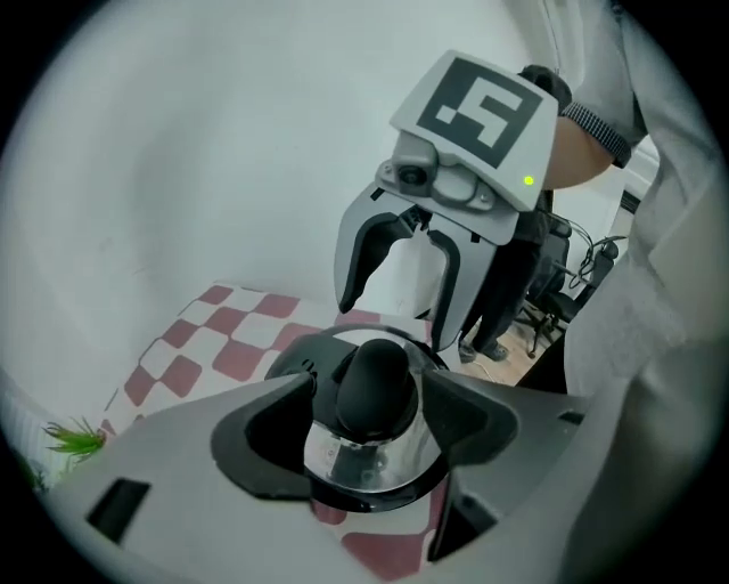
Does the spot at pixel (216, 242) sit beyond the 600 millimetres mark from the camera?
No
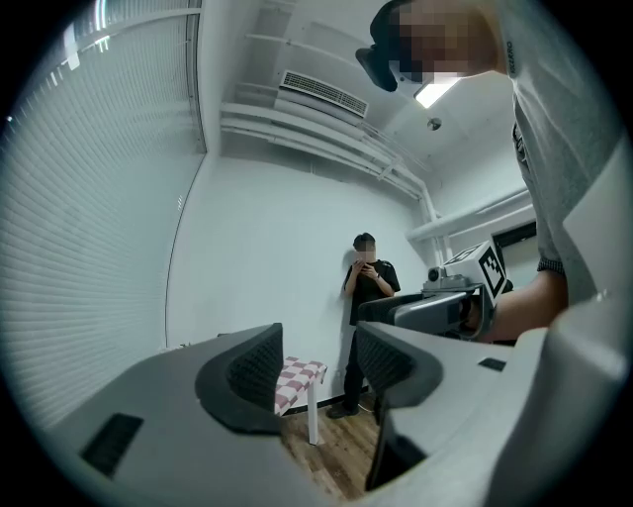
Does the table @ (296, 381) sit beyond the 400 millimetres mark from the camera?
Yes
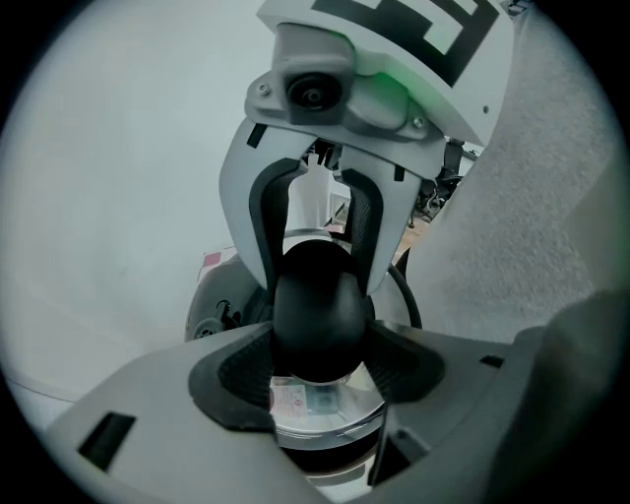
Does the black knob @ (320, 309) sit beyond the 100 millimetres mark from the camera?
No
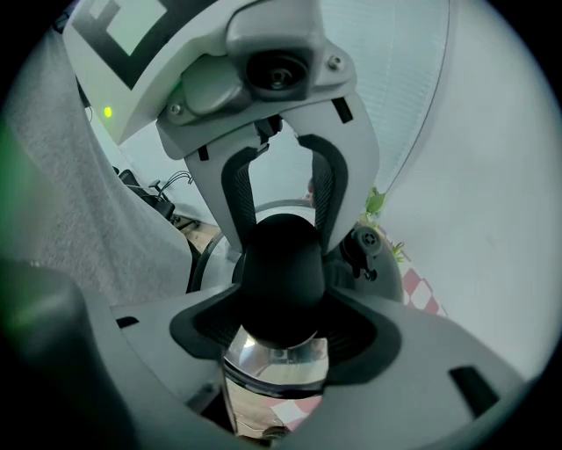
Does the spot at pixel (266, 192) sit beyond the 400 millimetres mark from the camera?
Yes
